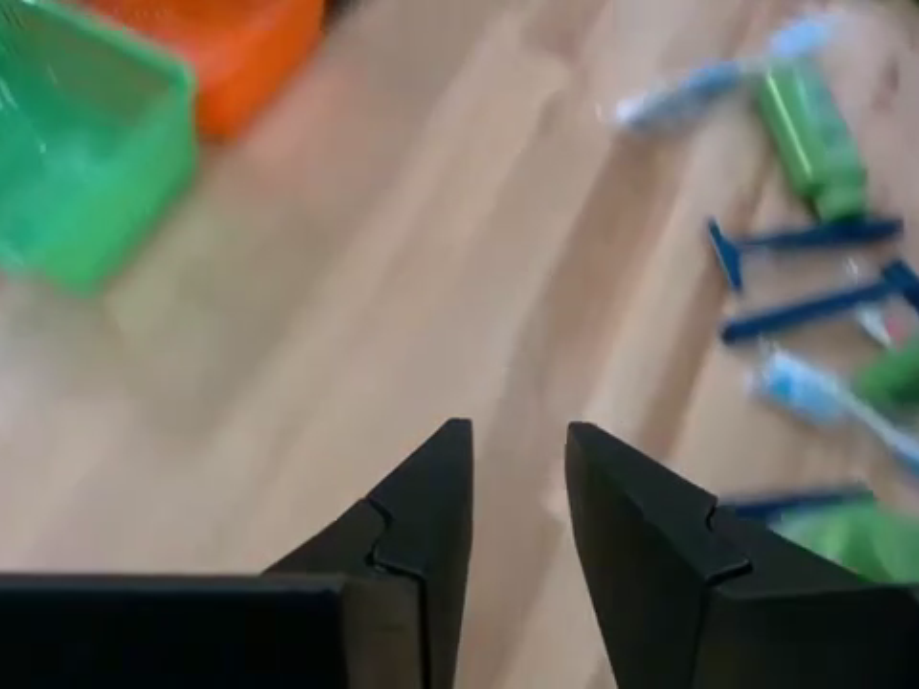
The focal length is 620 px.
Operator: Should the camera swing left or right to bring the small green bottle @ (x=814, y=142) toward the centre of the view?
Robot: right
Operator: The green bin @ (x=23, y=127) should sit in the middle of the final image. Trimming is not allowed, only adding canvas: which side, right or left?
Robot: left
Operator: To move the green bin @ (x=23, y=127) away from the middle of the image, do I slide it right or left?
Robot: left
